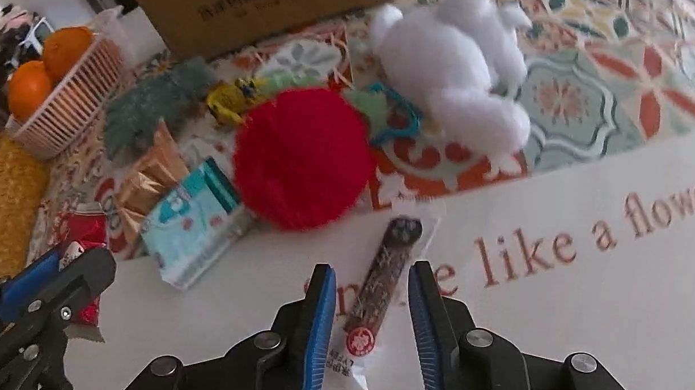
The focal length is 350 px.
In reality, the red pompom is 7.2 cm wide.
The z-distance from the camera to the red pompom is 16.5 cm.
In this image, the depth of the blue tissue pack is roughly 18.4 cm.
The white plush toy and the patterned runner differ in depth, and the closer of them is the white plush toy.
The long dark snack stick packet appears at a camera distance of 16.8 cm.
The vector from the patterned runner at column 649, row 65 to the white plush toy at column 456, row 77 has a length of 18.9 cm.
